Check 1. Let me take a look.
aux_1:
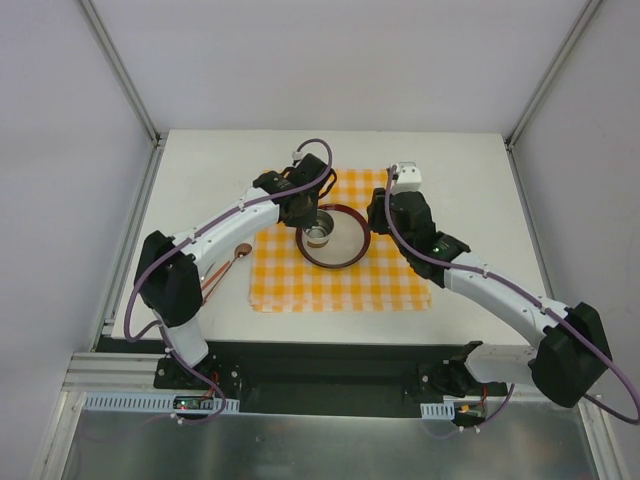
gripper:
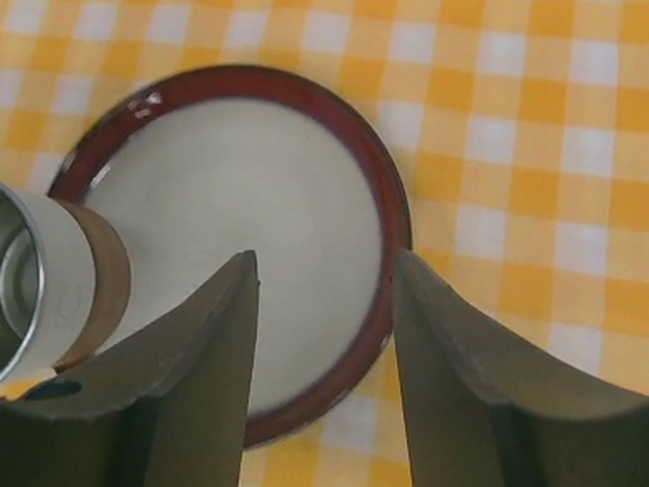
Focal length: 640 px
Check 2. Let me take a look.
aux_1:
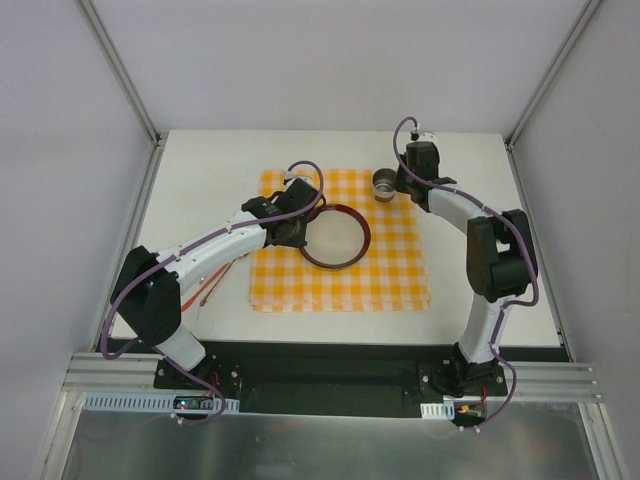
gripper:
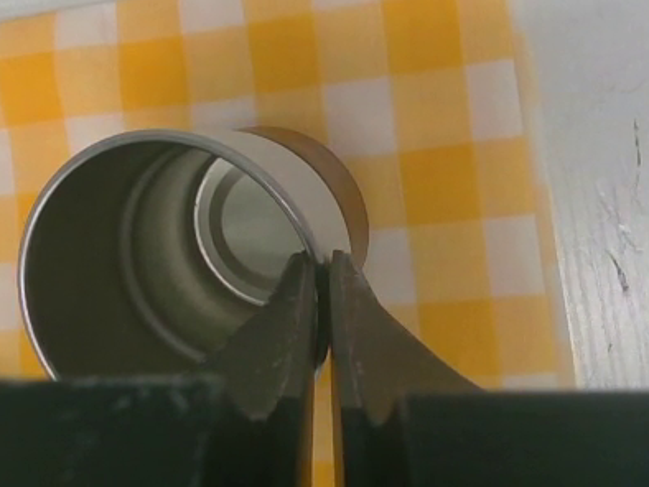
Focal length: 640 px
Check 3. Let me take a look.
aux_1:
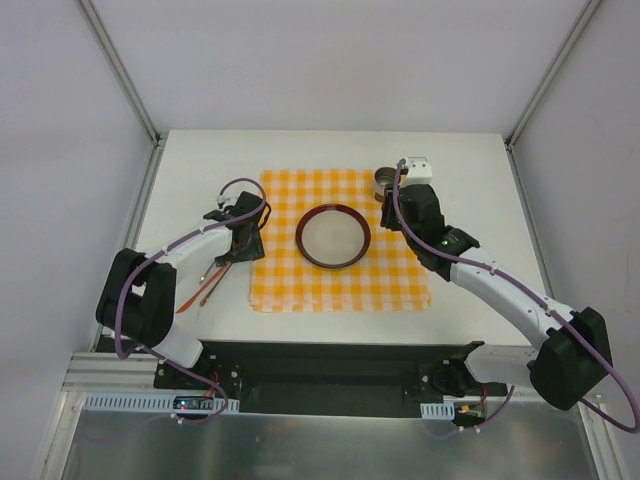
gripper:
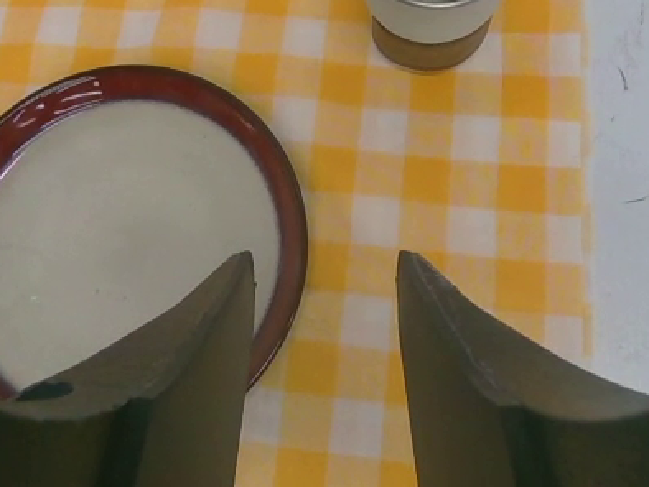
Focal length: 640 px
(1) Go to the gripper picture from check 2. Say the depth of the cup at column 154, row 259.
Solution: 0.198 meters.
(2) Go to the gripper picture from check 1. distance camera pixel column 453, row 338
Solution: 0.095 meters.
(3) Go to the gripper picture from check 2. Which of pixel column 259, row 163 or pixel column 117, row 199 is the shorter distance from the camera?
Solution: Pixel column 259, row 163.
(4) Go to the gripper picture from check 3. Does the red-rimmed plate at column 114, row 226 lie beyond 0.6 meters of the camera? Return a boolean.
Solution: False
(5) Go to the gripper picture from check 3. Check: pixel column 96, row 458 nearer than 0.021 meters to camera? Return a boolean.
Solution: False
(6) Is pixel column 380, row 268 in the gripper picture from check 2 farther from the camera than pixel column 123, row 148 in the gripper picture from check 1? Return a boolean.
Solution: False
